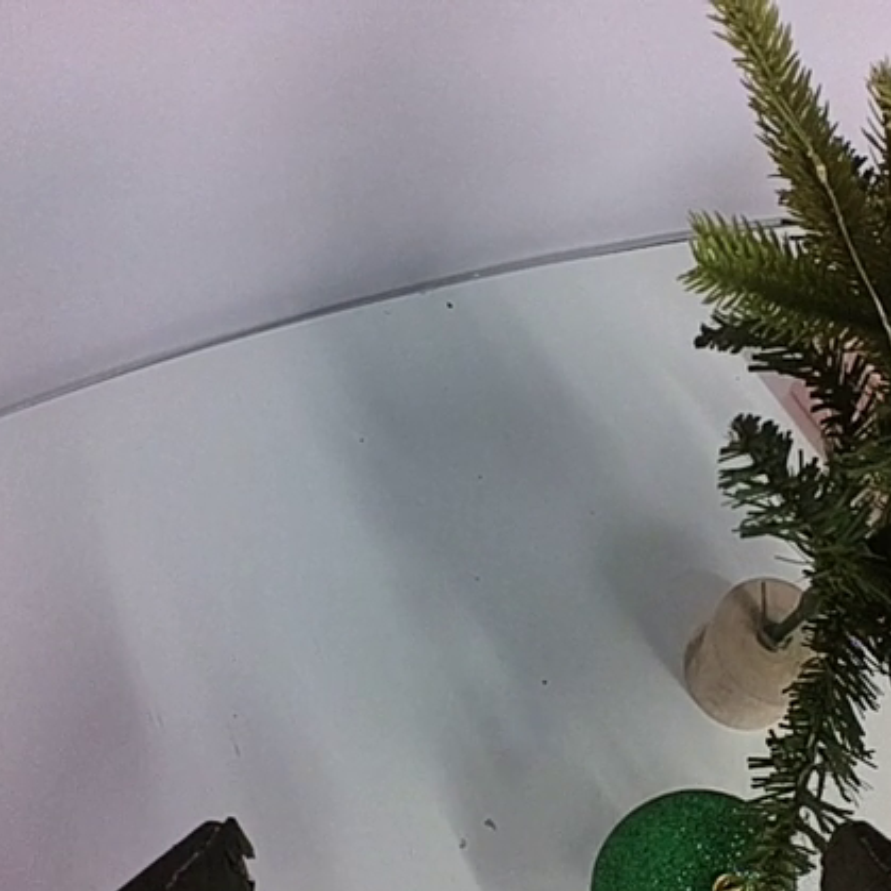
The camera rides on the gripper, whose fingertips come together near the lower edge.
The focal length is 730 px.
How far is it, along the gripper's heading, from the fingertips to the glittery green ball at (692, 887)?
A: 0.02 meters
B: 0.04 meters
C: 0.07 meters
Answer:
C
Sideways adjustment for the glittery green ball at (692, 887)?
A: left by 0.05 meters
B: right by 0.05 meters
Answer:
B
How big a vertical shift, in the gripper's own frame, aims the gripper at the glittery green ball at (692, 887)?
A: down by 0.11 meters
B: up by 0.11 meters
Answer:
A
